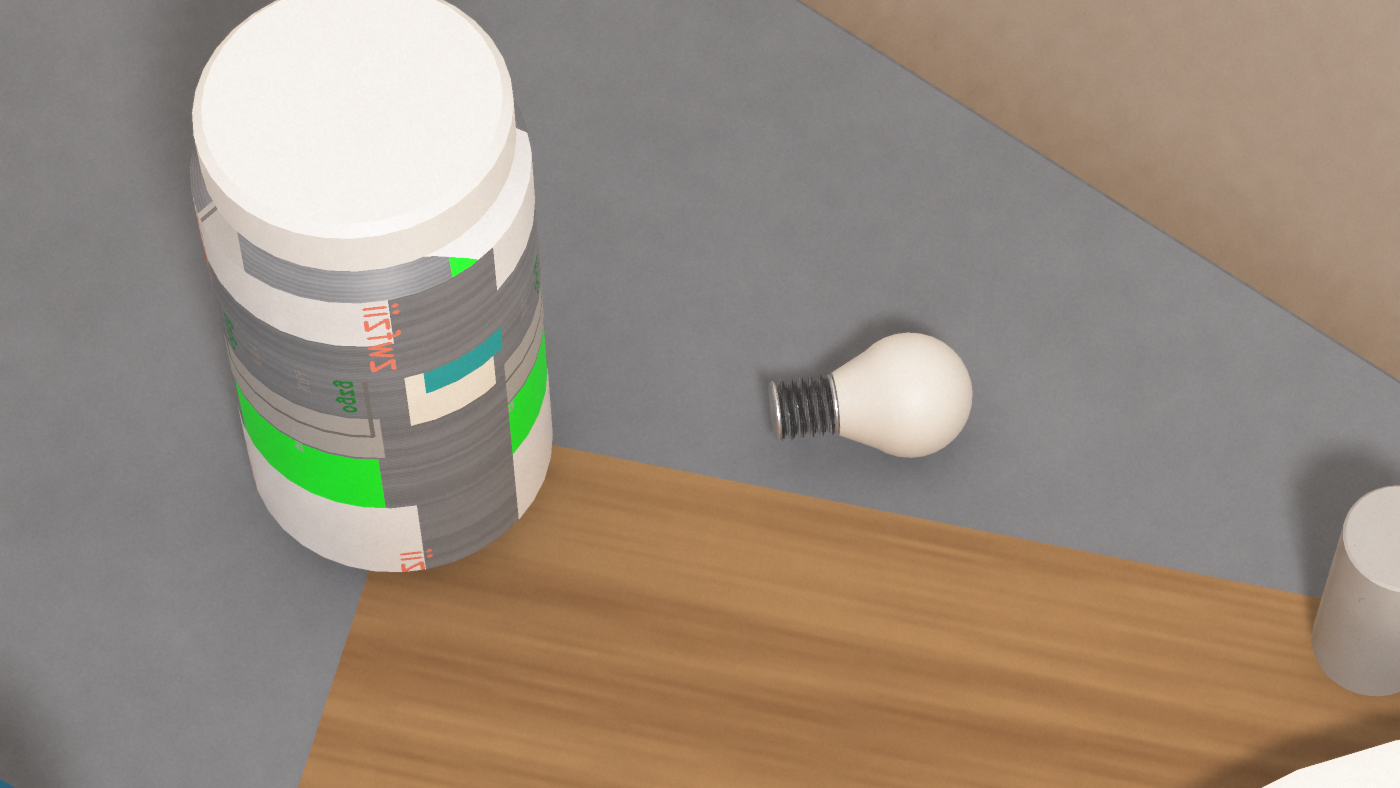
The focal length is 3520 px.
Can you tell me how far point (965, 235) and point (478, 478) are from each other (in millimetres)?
144

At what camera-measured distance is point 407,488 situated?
29.11 inches

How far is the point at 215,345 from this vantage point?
80.8 centimetres

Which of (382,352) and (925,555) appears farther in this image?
(925,555)

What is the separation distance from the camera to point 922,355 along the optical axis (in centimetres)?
77.3

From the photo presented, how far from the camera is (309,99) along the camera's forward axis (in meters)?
0.681

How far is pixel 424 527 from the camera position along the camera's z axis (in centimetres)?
75.4

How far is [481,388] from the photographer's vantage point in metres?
0.721

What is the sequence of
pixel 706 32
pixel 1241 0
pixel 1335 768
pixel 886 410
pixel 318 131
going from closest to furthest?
pixel 318 131 < pixel 1335 768 < pixel 886 410 < pixel 706 32 < pixel 1241 0

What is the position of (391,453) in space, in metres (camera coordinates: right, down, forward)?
(-0.064, 0.012, 0.727)

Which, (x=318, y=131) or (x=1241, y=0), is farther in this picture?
(x=1241, y=0)

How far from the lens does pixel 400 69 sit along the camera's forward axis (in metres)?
0.685

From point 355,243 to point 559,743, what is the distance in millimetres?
139

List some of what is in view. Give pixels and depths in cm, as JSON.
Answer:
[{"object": "jar", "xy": [376, 275], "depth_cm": 67.9}]

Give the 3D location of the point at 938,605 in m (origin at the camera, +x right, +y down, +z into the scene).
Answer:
(0.052, 0.046, 0.770)

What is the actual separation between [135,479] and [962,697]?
0.191 m

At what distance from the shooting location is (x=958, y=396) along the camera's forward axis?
77.4 centimetres

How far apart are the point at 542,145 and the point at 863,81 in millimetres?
79
